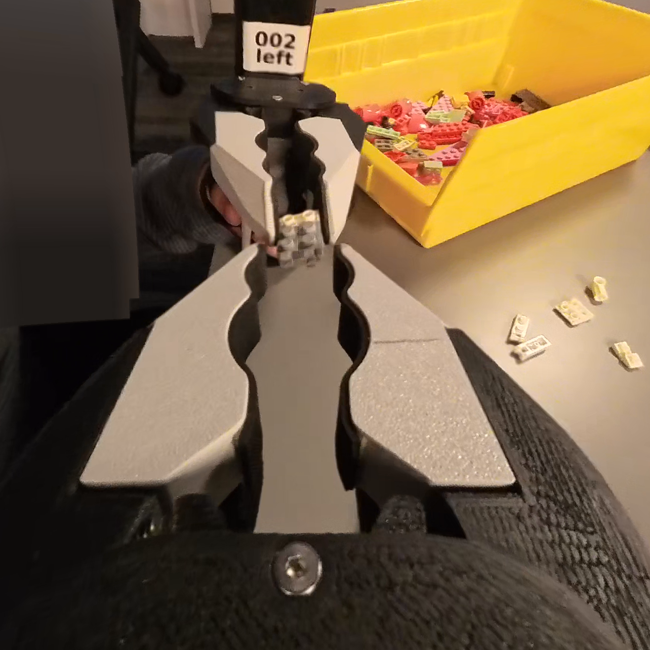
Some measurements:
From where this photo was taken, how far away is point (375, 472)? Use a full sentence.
Point (375, 472) lies at roughly 74mm from the camera.
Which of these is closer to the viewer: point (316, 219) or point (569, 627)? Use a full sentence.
Comparing point (316, 219) with point (569, 627), the nearer to the camera is point (569, 627).
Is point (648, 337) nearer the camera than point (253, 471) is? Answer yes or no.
No
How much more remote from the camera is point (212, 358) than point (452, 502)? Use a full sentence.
Point (212, 358) is more remote from the camera than point (452, 502) by 21mm.
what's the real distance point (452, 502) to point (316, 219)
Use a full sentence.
From point (452, 502) to point (316, 219) it is 110mm.
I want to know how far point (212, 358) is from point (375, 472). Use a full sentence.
The straight-line distance between point (212, 358) and point (375, 472) is 39mm.
